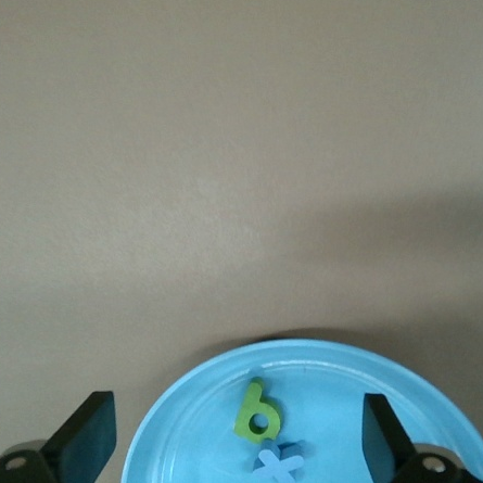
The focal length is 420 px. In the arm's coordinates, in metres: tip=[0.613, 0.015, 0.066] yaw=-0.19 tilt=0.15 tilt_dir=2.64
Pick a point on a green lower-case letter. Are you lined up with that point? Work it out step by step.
Green lower-case letter: pixel (257, 410)
Where the gripper would land: (263, 368)
Gap right in the picture ~ -0.003 m
Gap up in the picture ~ -0.023 m
Picture right, in the arm's axes = (cos(yaw), sin(yaw)) = (cos(-0.19), sin(-0.19)) = (0.982, -0.189)
Picture up, in the arm's axes = (-sin(yaw), cos(yaw)) = (0.189, 0.982)
Move = gap right * picture right + gap up * picture up = -0.003 * (0.982, -0.189) + (-0.023) * (0.189, 0.982) = (-0.007, -0.022) m
New position = tip + move = (0.613, 0.015) + (-0.007, -0.022) = (0.606, -0.007) m
Length of the move = sqrt((-0.007)**2 + (-0.022)**2) = 0.023 m
Lined up (within 0.02 m)? 0.023 >= 0.02, so no
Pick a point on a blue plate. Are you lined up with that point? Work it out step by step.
Blue plate: pixel (175, 458)
Where the gripper would land: (263, 368)
Gap right in the picture ~ -0.052 m
Gap up in the picture ~ -0.055 m
Picture right, in the arm's axes = (cos(yaw), sin(yaw)) = (cos(-0.19), sin(-0.19)) = (0.982, -0.189)
Picture up, in the arm's axes = (-sin(yaw), cos(yaw)) = (0.189, 0.982)
Move = gap right * picture right + gap up * picture up = -0.052 * (0.982, -0.189) + (-0.055) * (0.189, 0.982) = (-0.061, -0.044) m
New position = tip + move = (0.613, 0.015) + (-0.061, -0.044) = (0.552, -0.029) m
Length of the move = sqrt((-0.061)**2 + (-0.044)**2) = 0.075 m
Lined up (within 0.02 m)? 0.075 >= 0.02, so no
